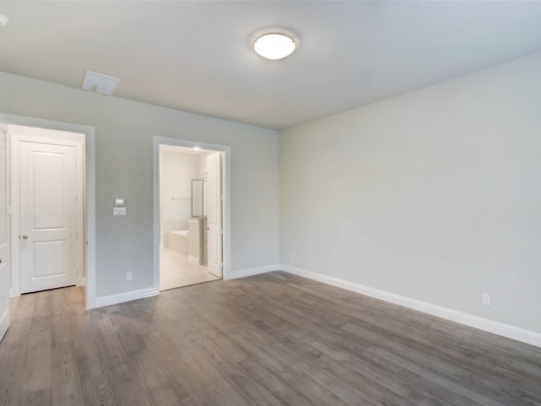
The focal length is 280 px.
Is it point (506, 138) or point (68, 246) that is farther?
point (68, 246)

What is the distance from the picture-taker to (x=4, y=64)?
2.96 m

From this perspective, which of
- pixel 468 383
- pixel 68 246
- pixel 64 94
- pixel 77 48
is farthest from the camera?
pixel 68 246

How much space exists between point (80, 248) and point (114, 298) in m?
1.49

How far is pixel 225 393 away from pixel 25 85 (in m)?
3.93

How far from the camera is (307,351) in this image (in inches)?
105

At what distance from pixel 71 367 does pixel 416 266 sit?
387cm

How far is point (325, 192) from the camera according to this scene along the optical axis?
4.86 metres

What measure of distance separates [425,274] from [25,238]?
5.80 m

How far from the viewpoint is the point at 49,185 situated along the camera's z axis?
14.8 ft

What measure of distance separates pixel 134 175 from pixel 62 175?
156cm

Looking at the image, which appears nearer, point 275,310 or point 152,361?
point 152,361

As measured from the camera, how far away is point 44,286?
4.47 metres

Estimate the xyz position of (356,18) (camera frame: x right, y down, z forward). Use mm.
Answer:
(682, -1455, 2214)

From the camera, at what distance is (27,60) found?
2.90 meters

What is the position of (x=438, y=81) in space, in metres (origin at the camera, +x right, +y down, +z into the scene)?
(2.01, -1.46, 3.35)

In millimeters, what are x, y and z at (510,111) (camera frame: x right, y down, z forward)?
(2495, -952, 2905)

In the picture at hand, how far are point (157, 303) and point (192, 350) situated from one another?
58.2 inches

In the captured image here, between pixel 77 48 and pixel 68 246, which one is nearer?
pixel 77 48

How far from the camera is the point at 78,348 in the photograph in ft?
8.96

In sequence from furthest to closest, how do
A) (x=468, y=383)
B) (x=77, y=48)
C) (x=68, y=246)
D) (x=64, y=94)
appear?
(x=68, y=246) > (x=64, y=94) > (x=77, y=48) > (x=468, y=383)

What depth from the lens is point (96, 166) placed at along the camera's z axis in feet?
12.3

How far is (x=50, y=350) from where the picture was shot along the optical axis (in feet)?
8.83
